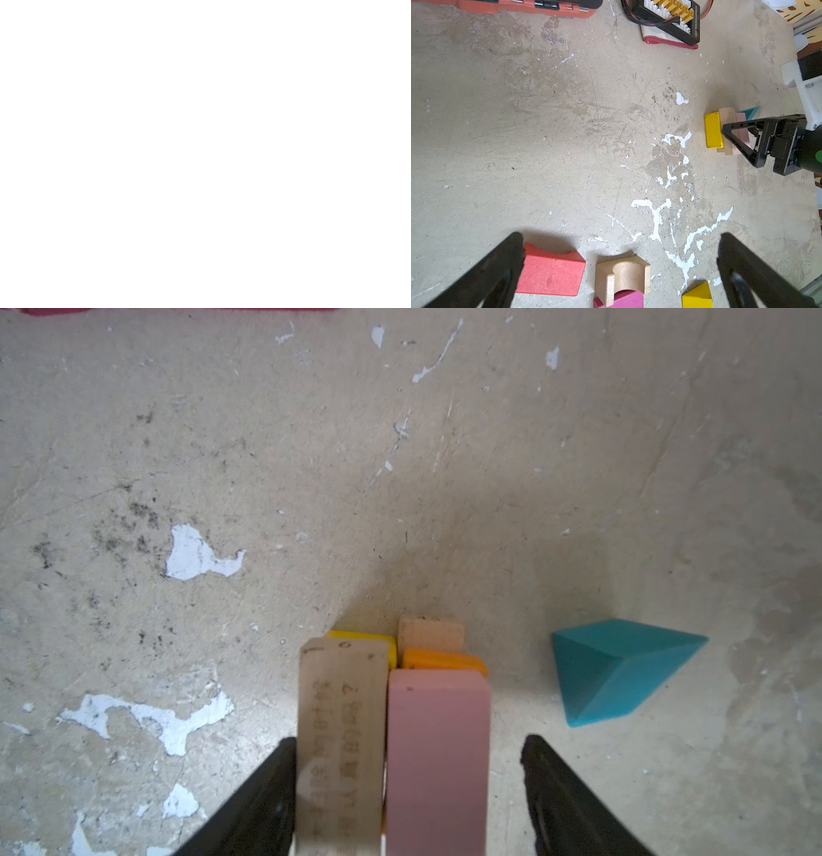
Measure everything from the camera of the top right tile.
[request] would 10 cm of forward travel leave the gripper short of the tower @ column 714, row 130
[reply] yes
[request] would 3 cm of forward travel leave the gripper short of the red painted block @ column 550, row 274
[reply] yes
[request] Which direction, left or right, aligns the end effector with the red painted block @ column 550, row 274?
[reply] left
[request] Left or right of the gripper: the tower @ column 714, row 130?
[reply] right
